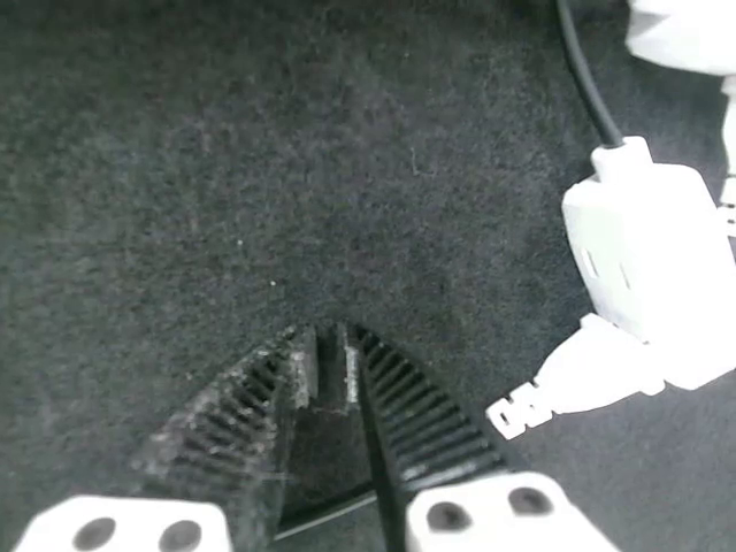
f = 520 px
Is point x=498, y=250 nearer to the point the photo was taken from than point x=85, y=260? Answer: no
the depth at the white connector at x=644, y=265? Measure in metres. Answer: 0.120
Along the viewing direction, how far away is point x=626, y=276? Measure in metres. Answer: 0.128
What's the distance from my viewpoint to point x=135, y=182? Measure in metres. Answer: 0.114
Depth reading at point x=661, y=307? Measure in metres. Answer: 0.124
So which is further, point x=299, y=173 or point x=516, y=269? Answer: point x=516, y=269
